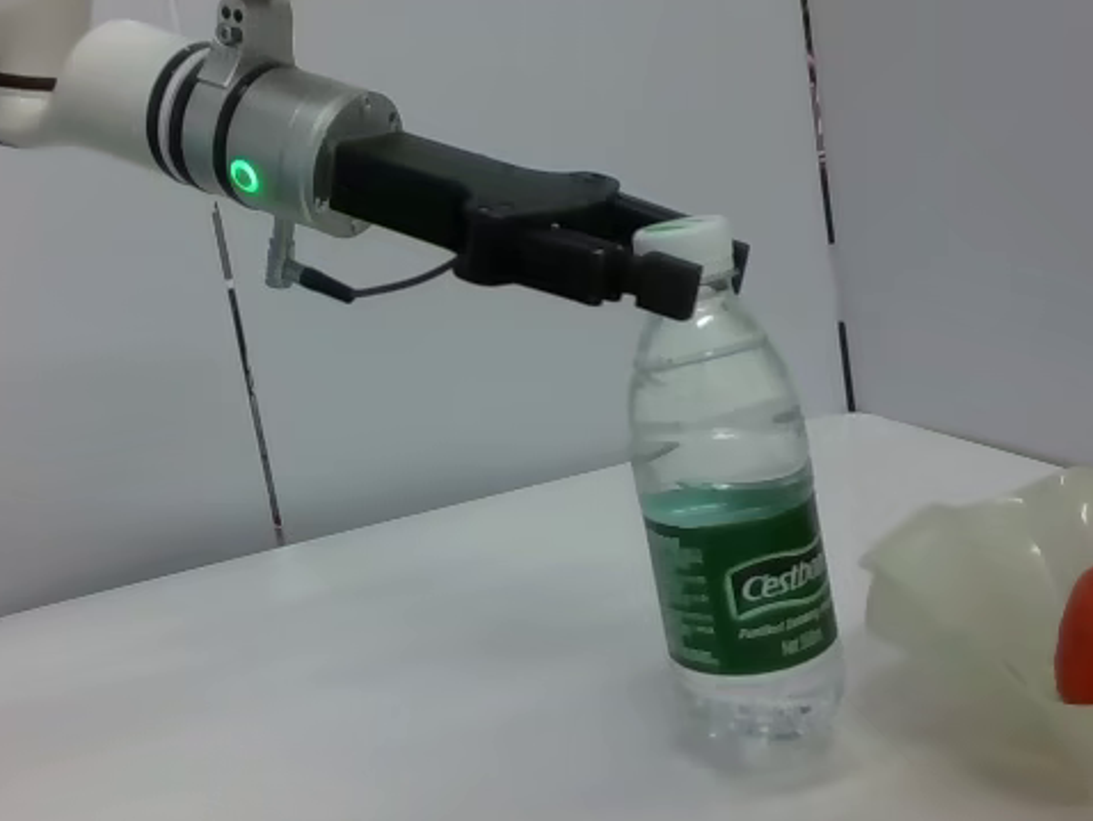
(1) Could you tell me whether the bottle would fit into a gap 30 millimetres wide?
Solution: no
